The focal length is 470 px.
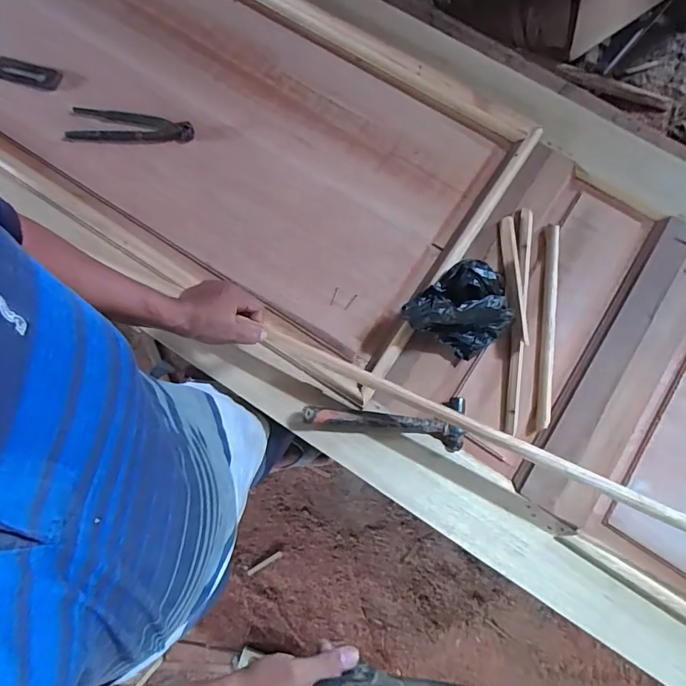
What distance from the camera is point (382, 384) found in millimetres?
650

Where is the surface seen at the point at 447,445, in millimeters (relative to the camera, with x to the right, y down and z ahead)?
(158, 156, 710)

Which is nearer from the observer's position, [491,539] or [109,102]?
[491,539]

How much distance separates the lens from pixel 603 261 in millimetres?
789

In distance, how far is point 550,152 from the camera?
2.729 feet

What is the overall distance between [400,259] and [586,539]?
1.676 feet

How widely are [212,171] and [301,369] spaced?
412mm

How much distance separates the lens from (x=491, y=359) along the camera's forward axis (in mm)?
763

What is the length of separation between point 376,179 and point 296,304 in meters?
0.273

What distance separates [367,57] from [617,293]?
0.625m

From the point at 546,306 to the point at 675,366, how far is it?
0.733ft

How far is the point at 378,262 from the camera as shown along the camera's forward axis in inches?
31.31

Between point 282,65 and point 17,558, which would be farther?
point 282,65

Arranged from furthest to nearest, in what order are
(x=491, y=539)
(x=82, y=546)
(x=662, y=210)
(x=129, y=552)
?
(x=662, y=210)
(x=491, y=539)
(x=129, y=552)
(x=82, y=546)

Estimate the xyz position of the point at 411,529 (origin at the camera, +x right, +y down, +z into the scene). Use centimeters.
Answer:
(21.7, 58.7, 147.7)

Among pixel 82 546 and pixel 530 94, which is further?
pixel 530 94

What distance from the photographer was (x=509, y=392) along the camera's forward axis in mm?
726

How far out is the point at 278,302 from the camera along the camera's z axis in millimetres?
771

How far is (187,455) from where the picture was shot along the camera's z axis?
1.397 ft

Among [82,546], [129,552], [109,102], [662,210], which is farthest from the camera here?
[109,102]

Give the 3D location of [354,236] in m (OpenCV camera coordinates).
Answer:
(0.020, -0.184, 0.810)

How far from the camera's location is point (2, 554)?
22.8 cm

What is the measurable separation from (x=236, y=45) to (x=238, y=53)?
0.85 inches
